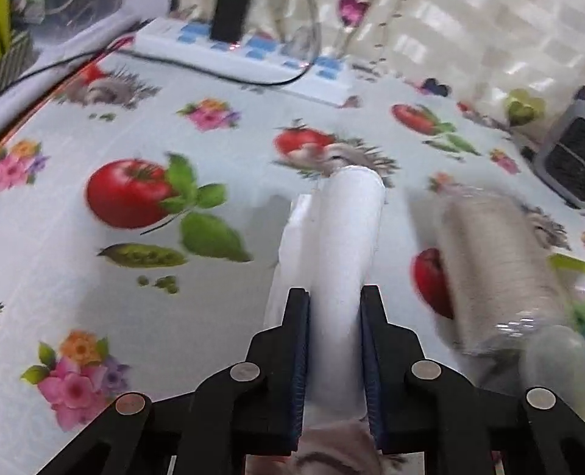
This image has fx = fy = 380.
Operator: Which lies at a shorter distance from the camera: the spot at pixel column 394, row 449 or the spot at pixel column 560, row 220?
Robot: spot at pixel column 394, row 449
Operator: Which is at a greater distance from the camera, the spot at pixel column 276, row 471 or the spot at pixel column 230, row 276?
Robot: spot at pixel column 230, row 276
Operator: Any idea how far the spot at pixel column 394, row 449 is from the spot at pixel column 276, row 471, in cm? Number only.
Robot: 12.1
